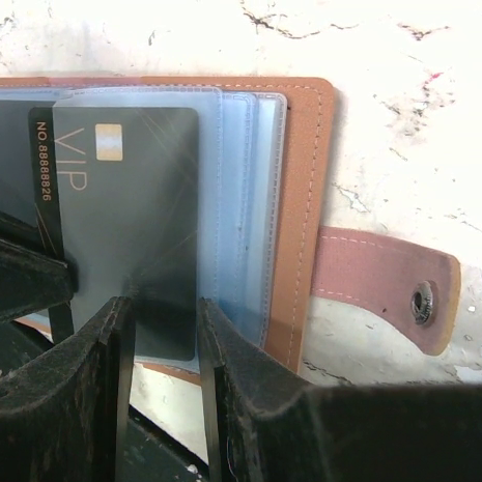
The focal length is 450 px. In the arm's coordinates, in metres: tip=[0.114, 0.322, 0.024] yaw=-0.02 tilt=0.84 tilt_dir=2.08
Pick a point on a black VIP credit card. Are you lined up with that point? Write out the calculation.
Black VIP credit card: at (139, 207)
Where the gripper would land, going straight down: (165, 308)
Offset right in the image ≈ -0.005 m
Offset up in the image ≈ 0.034 m
Image right, in the arm's axes = (cos(yaw), sin(yaw)) = (cos(-0.02), sin(-0.02)) = (1.000, -0.020)
Image up, in the arm's axes = (-sin(yaw), cos(yaw)) = (0.020, 1.000)
Move = offset right · image right + offset up · image up = -0.005 · (1.000, -0.020) + 0.034 · (0.020, 1.000) = (-0.004, 0.034) m
New position = tip + move = (0.114, 0.322) + (-0.004, 0.034) = (0.110, 0.356) m
Distance to move = √((-0.004)² + 0.034²) = 0.034 m
Lined up (within 0.02 m)? 0.034 ≥ 0.02, so no
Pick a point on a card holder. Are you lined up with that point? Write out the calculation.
Card holder: at (303, 187)
Where the gripper would land, going straight down: (165, 308)
Offset right in the image ≈ 0.042 m
Offset up in the image ≈ 0.040 m
Image right, in the arm's axes = (cos(yaw), sin(yaw)) = (cos(-0.02), sin(-0.02)) = (1.000, -0.020)
Image up, in the arm's axes = (-sin(yaw), cos(yaw)) = (0.020, 1.000)
Move = offset right · image right + offset up · image up = 0.042 · (1.000, -0.020) + 0.040 · (0.020, 1.000) = (0.043, 0.039) m
New position = tip + move = (0.114, 0.322) + (0.043, 0.039) = (0.157, 0.361) m
Distance to move = √(0.043² + 0.039²) = 0.058 m
Lined up (within 0.02 m)? 0.058 ≥ 0.02, so no
